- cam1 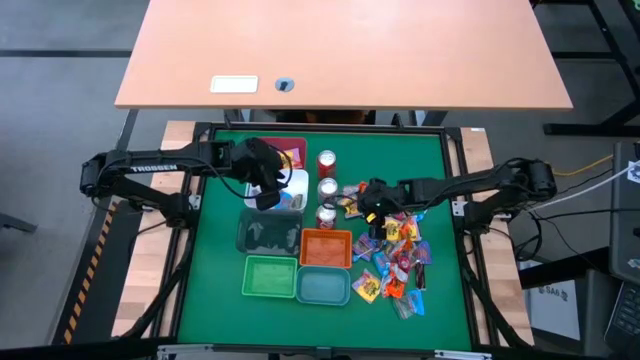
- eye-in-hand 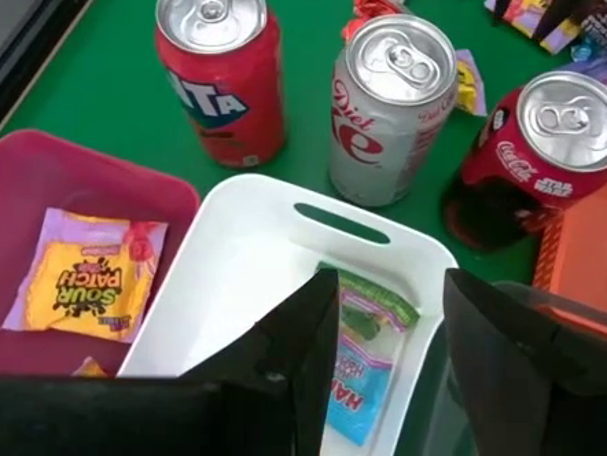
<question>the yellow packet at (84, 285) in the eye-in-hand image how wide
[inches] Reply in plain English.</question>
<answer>3.0in or so.</answer>
